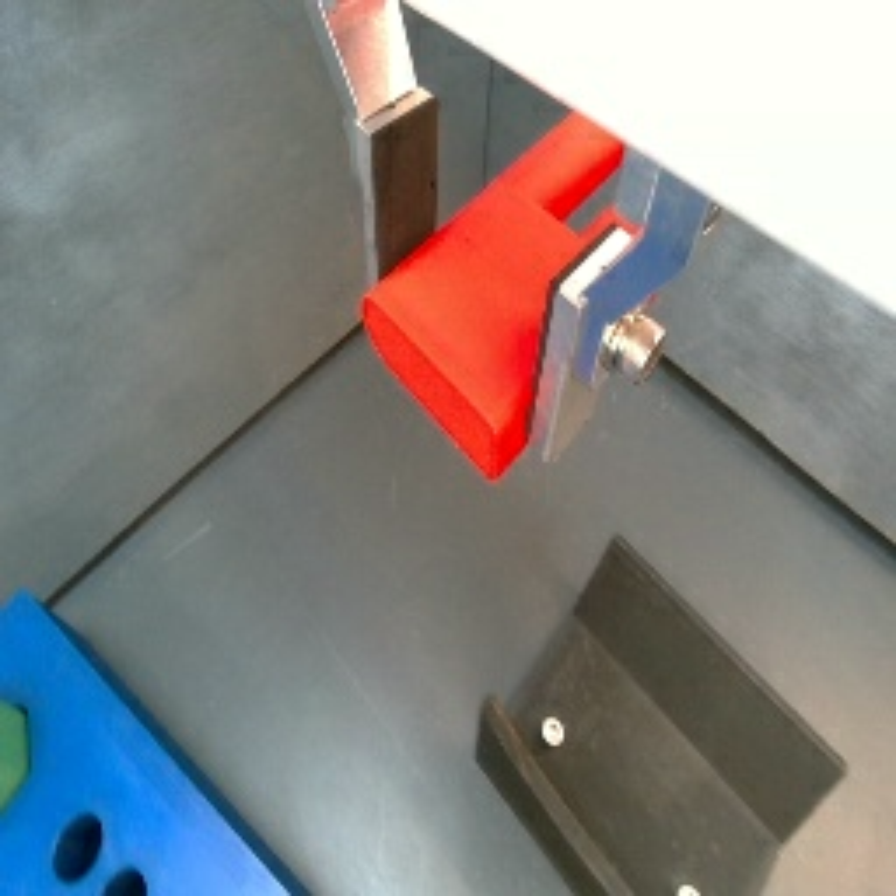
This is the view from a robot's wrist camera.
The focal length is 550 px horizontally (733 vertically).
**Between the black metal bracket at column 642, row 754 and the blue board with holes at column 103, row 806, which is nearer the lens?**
blue board with holes

